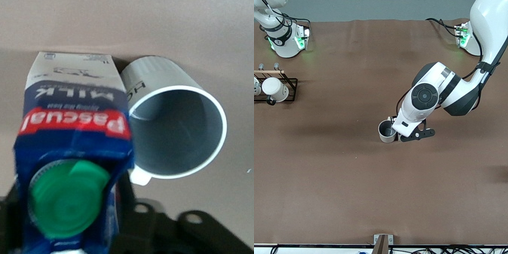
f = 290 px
[INFO] tool tip to the milk at x=71, y=127: 5.0 centimetres.
